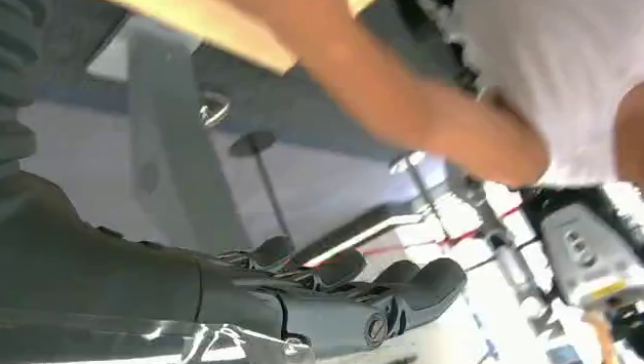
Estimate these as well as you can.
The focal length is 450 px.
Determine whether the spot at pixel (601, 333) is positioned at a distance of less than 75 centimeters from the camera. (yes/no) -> no
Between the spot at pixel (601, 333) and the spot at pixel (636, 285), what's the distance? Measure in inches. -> 8.7 inches
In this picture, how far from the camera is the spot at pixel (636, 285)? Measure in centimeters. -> 156.0 centimeters
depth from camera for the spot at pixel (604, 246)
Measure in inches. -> 62.2 inches
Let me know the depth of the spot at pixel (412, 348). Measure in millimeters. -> 5213 millimeters
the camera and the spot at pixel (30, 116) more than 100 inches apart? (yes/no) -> no
